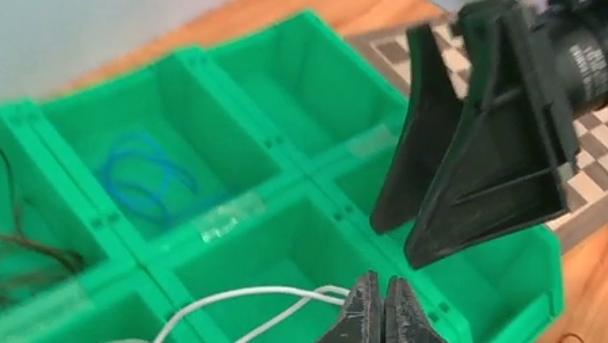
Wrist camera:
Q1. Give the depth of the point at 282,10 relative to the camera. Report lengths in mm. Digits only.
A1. 640

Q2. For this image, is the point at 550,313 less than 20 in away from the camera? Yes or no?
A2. yes

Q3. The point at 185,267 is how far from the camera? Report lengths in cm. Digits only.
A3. 34.6

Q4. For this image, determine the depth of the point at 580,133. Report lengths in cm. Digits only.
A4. 56.5

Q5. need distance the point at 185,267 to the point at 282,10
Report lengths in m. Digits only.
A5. 0.373

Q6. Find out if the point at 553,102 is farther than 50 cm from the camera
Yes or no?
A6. no

